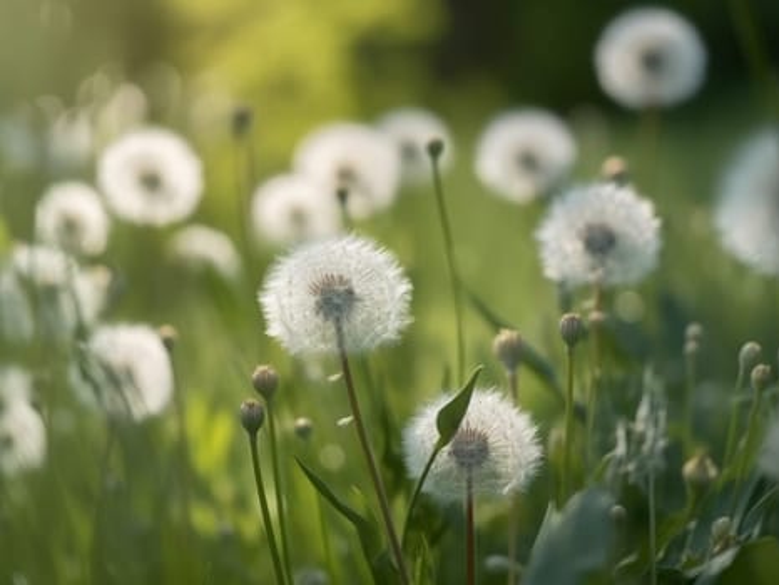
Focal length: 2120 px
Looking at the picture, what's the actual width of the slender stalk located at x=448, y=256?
roughly 0.3 cm
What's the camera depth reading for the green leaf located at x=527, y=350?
roughly 73.6 cm
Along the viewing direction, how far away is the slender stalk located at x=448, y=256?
roughly 71.0 cm
